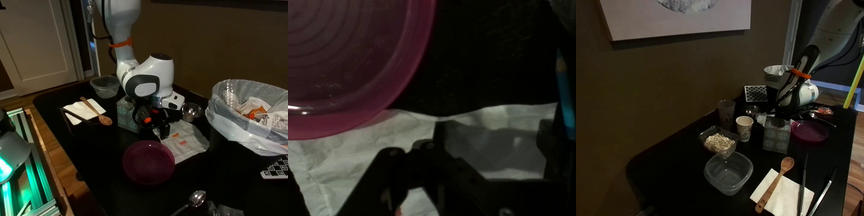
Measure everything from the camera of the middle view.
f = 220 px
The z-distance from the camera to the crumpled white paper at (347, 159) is 7.1 in.
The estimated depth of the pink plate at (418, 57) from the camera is 5.2 in.
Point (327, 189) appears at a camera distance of 7.6 in.
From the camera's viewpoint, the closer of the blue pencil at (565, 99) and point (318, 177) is the blue pencil at (565, 99).
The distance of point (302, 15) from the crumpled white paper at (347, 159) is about 4.1 in.
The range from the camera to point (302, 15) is 5.3 in.
